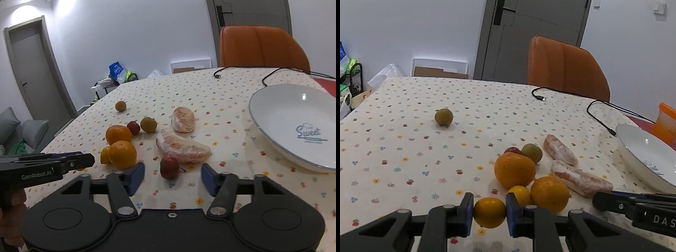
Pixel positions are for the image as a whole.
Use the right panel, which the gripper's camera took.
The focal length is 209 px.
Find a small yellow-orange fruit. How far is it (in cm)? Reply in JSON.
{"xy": [490, 217], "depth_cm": 12.6}
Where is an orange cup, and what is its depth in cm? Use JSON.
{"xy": [668, 122], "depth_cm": 43.3}
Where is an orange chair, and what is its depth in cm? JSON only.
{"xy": [565, 67], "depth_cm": 75.3}
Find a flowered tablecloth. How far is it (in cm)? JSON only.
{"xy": [395, 163], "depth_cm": 22.4}
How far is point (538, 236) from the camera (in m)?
0.075
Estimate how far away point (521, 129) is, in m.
0.347
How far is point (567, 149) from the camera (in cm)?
27.7
